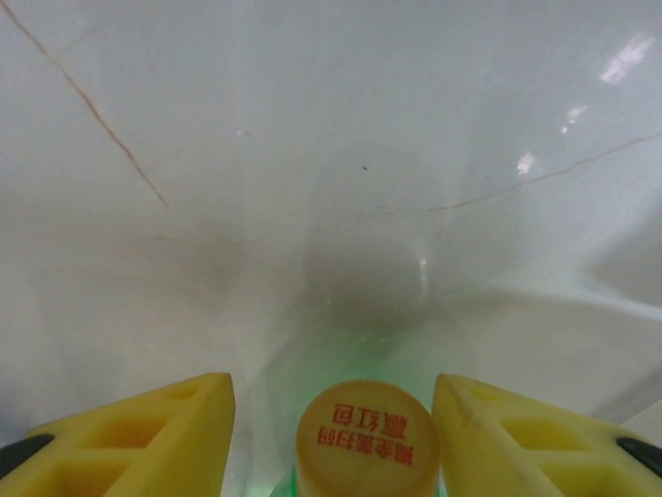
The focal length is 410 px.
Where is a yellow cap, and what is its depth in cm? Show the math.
Location: (366, 435)
Edge pixels: (297, 438), (438, 438)
Apparent span = 438 - 297 = 141 px
Real span ≈ 2.9 cm
Depth = focal length × real span / apparent span = 410 × 2.9 / 141 = 8.4 cm
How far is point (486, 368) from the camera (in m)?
0.108
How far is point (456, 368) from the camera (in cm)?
11.0
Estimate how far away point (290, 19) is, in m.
0.070
